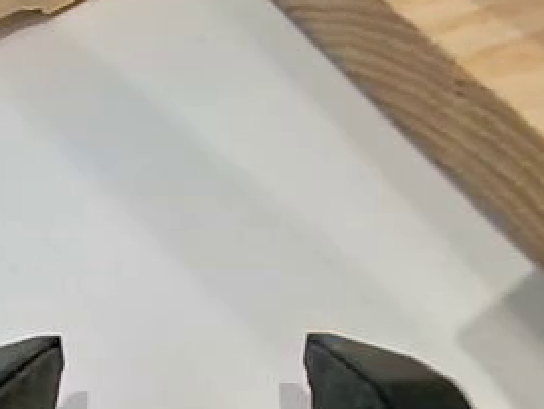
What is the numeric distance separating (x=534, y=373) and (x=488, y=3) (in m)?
0.08

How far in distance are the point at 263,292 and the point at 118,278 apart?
3.2cm

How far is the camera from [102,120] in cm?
16.3

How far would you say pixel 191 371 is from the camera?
117 millimetres

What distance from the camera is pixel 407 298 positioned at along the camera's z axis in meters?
0.13

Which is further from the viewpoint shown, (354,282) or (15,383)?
(354,282)

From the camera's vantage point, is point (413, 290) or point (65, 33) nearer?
point (413, 290)

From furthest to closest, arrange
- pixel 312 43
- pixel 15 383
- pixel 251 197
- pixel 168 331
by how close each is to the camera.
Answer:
pixel 312 43 > pixel 251 197 > pixel 168 331 > pixel 15 383

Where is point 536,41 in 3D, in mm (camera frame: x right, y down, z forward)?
(53, -32, 142)

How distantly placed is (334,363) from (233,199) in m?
0.06

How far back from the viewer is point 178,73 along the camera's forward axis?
0.17m

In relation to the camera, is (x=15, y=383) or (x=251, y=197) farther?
(x=251, y=197)

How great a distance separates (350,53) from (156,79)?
2.01 inches

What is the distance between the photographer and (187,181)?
0.15 meters

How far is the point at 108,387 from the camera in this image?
114 mm

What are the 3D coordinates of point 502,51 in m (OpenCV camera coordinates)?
(0.046, -0.030, 0.141)

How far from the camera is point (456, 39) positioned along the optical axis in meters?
0.14

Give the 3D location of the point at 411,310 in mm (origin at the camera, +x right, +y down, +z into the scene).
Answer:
(28, 21, 126)

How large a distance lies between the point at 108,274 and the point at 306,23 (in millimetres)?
92

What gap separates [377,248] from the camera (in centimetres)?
13.6

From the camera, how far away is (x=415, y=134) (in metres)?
0.16

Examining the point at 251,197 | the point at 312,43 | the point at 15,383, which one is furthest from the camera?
the point at 312,43

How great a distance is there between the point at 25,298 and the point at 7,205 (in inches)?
1.13
